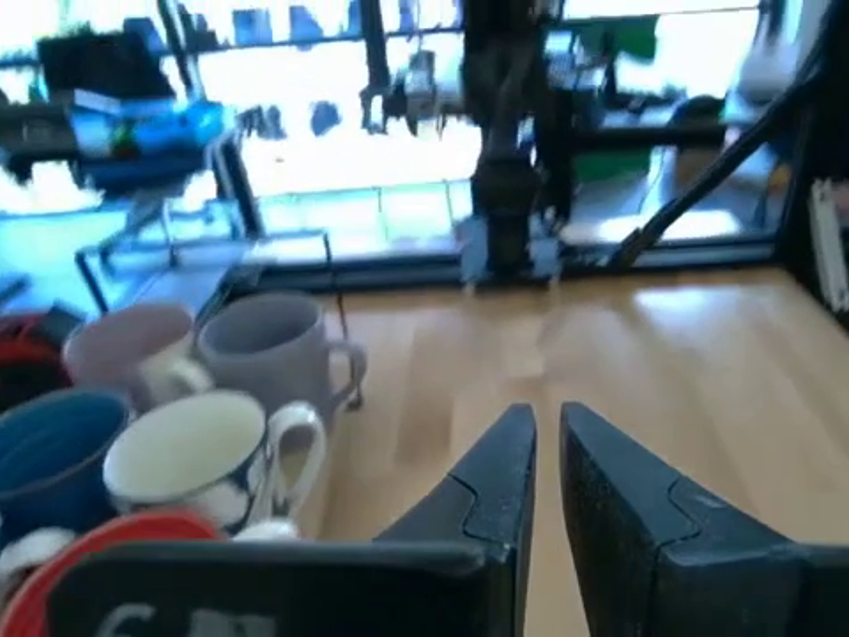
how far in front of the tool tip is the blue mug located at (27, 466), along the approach 19 centimetres
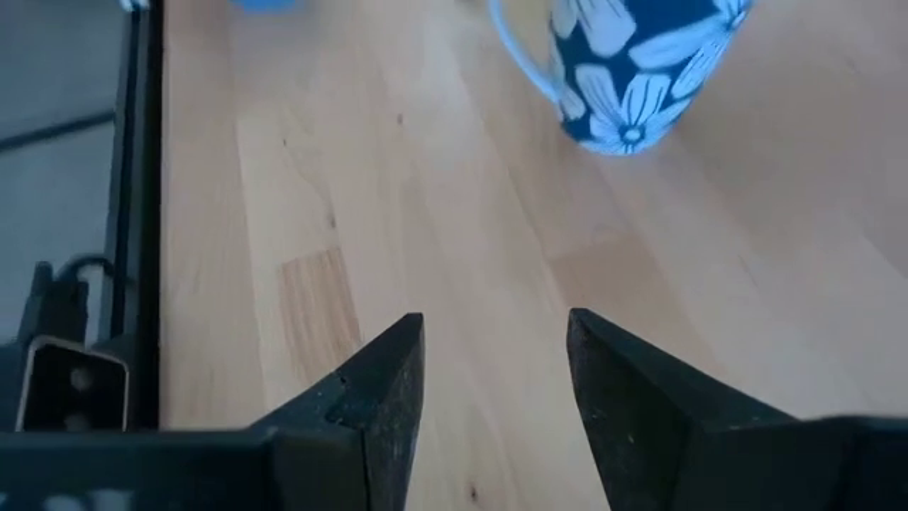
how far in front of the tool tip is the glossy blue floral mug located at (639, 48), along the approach 10 centimetres
